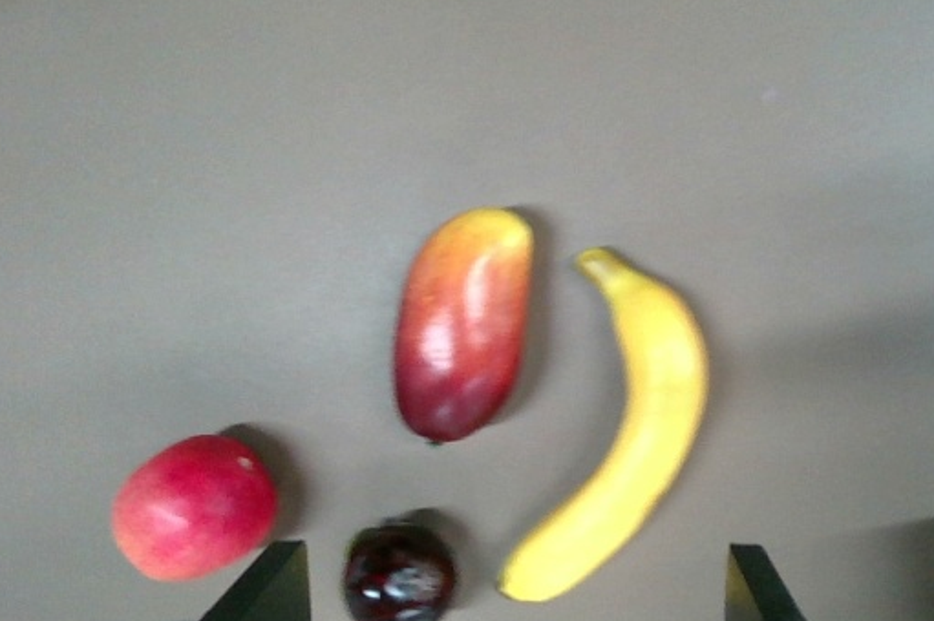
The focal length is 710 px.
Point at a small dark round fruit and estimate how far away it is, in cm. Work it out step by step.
Position in the image: (403, 583)
Endpoints: (356, 540), (437, 620)
Span in the image = √((437 − 356)² + (620 − 540)²) = 114 px
True span ≈ 5.9 cm
Depth = focal length × true span / span in the image = 710 × 5.9 / 114 = 36.7 cm
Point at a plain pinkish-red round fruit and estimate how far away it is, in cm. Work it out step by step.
Position in the image: (194, 506)
Endpoints: (158, 456), (230, 563)
Span in the image = √((230 − 158)² + (563 − 456)²) = 129 px
True span ≈ 7.0 cm
Depth = focal length × true span / span in the image = 710 × 7.0 / 129 = 38.5 cm
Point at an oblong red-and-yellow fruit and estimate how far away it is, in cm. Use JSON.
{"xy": [463, 326], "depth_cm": 33.6}
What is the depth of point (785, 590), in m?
0.13
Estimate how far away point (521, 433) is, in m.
0.39
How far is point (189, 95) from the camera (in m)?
0.41
